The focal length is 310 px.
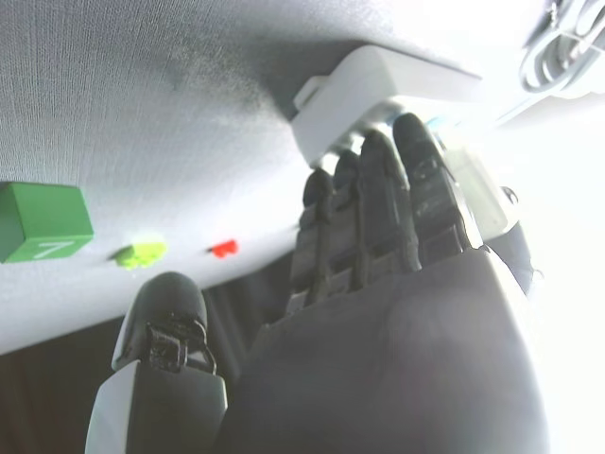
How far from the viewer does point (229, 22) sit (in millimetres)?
109

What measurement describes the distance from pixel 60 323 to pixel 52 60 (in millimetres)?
532

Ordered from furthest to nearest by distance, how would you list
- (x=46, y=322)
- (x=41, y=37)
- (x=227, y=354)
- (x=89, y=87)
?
(x=227, y=354) > (x=46, y=322) > (x=89, y=87) > (x=41, y=37)

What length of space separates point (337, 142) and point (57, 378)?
2.271 feet

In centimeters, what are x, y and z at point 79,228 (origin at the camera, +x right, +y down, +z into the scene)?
(-11.6, -0.3, 14.7)

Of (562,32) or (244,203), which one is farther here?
(244,203)

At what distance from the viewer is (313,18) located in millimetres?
125

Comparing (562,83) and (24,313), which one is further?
(24,313)

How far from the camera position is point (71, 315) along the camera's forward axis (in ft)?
1.443

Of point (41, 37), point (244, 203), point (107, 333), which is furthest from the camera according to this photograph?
point (107, 333)

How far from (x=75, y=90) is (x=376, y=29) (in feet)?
0.430

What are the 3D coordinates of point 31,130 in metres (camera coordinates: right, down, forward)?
(-0.107, -0.039, 0.111)

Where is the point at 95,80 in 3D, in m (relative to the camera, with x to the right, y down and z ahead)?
(-0.078, -0.054, 0.105)

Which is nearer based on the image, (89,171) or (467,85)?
(89,171)

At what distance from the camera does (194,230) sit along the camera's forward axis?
0.315m

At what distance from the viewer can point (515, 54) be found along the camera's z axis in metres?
0.246

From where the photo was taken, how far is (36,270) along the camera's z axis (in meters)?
0.233

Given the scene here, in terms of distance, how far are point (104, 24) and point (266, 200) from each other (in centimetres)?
24.2

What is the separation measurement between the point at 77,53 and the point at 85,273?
10.51 inches

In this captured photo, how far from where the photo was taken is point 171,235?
11.66 inches

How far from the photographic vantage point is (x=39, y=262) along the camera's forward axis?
222 mm

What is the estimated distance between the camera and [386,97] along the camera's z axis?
147mm
